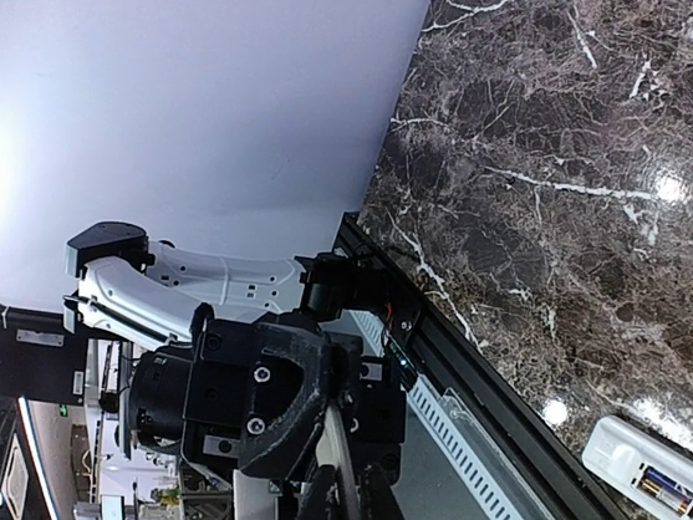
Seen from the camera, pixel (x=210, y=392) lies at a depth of 17.9cm.
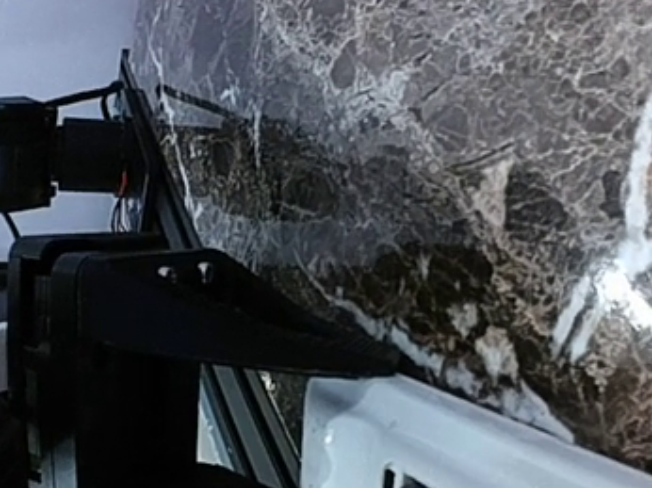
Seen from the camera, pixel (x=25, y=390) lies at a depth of 15.8cm.
